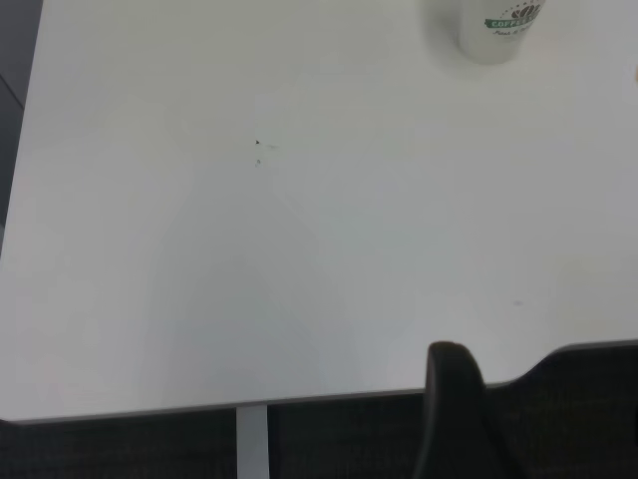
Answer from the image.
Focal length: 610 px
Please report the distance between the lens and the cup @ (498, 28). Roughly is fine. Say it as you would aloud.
fifty-five centimetres

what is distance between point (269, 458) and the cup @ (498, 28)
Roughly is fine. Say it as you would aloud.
one hundred two centimetres

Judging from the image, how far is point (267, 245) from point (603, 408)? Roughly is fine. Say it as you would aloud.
one hundred five centimetres

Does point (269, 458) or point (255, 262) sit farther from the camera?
point (269, 458)

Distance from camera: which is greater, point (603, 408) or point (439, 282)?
point (603, 408)

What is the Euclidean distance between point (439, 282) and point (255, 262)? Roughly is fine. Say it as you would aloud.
fifteen centimetres

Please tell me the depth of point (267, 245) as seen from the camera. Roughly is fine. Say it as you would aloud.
fifty-two centimetres

